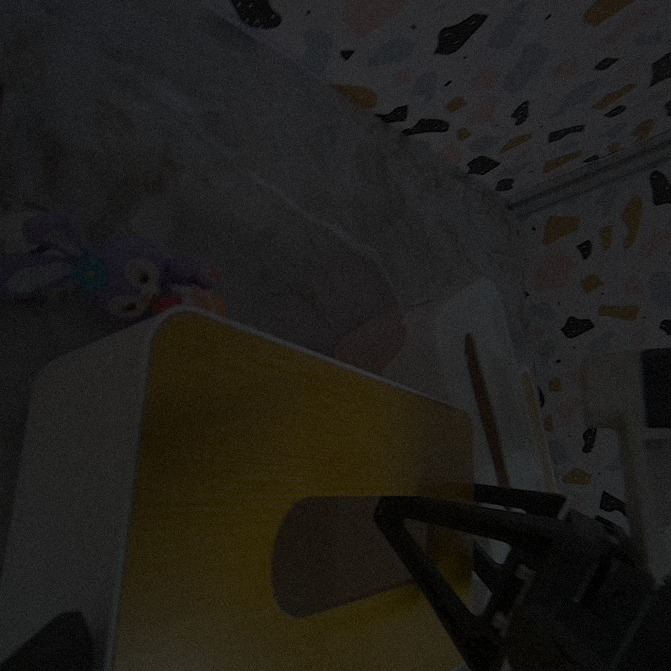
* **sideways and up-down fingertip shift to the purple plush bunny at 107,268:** 3.2 in to the left / 1.9 in up
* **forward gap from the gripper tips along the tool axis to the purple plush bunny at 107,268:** 4.7 in
